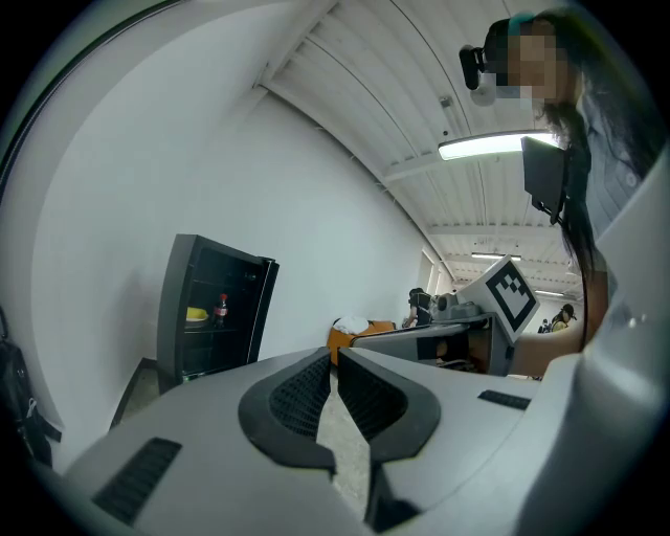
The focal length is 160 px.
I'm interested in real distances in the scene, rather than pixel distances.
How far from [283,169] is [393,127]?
1.389 meters

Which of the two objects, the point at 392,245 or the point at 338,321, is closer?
the point at 338,321

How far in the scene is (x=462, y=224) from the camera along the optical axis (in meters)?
2.700

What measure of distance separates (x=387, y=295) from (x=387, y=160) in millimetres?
2135

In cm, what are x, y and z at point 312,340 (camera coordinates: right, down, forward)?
(-26.6, 83.8, 171.0)

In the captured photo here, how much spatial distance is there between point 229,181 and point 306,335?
1680 millimetres

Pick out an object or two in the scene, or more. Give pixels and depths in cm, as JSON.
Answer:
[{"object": "fridge", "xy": [210, 309], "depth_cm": 74.9}]

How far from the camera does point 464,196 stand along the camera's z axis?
6.689ft

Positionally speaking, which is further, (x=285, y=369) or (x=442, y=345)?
(x=442, y=345)

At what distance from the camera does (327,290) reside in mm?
1802

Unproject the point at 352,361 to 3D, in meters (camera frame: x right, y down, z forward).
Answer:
(0.010, 0.057, 0.087)

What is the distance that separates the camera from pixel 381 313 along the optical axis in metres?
2.524

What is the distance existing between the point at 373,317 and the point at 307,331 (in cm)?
116.3

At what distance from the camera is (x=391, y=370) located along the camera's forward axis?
0.237ft

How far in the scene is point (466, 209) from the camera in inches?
89.95

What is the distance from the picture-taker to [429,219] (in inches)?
117.30

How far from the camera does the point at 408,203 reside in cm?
265.8

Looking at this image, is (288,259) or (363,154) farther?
(363,154)
